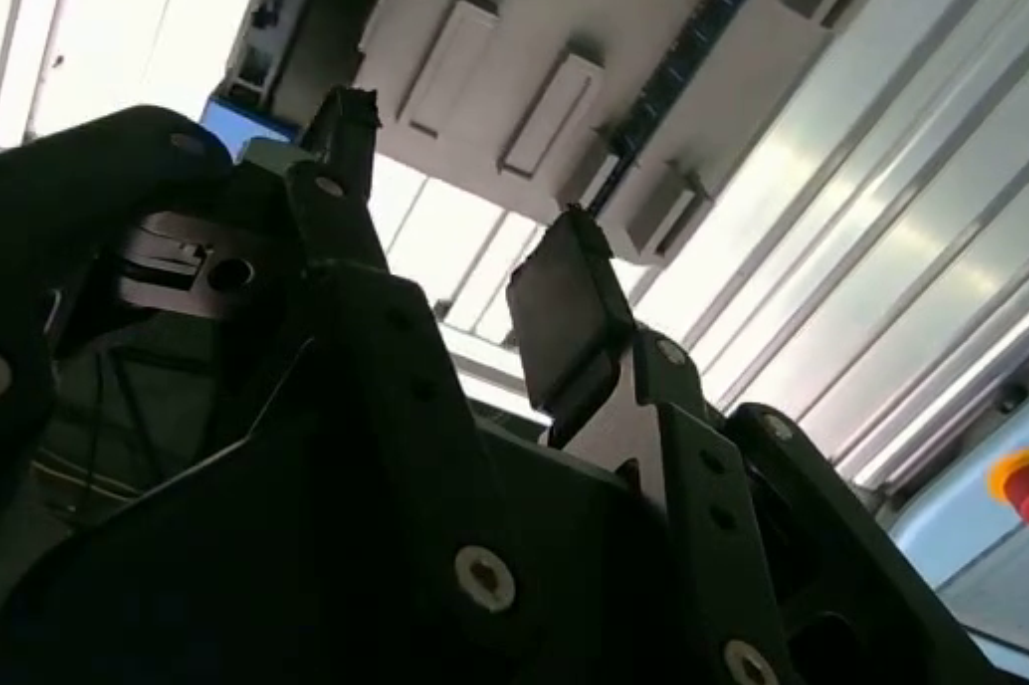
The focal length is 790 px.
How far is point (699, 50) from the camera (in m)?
0.287
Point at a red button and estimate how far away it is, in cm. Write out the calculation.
Pixel: (1028, 482)
Endpoints: (1025, 466), (1025, 520)
Apparent size = 520 − 466 = 54 px
True size ≈ 2.5 cm
Depth = focal length × true size ÷ apparent size = 790 × 2.5 ÷ 54 = 36.6 cm
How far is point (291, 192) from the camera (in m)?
0.108
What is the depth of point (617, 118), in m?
0.323
